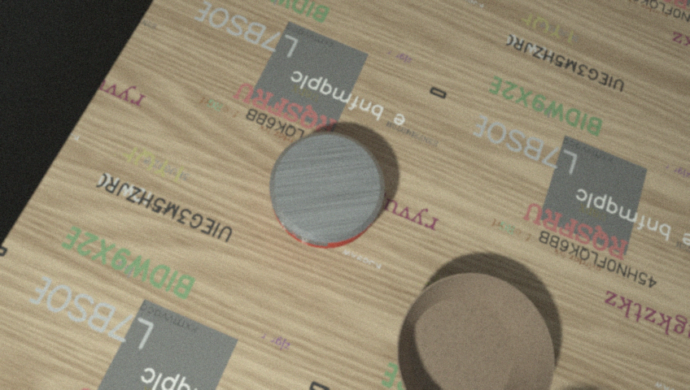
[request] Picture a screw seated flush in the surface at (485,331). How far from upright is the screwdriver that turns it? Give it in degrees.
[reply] 0°
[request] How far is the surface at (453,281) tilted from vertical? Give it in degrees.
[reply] 22°
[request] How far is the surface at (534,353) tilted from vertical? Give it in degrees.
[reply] 25°
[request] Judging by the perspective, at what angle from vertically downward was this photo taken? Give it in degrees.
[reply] 16°
